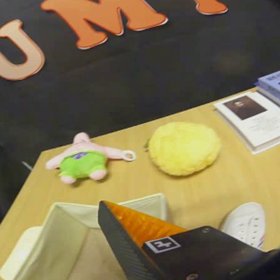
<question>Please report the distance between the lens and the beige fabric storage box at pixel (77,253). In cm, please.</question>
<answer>36.7 cm</answer>
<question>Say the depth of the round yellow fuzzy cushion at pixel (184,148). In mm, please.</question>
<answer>430 mm</answer>
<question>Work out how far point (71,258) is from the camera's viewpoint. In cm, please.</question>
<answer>34.5 cm</answer>
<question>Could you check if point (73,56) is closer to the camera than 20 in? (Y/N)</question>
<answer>N</answer>
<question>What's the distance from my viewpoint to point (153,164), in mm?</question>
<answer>568 mm</answer>
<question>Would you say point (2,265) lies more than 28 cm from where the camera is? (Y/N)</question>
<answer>Y</answer>
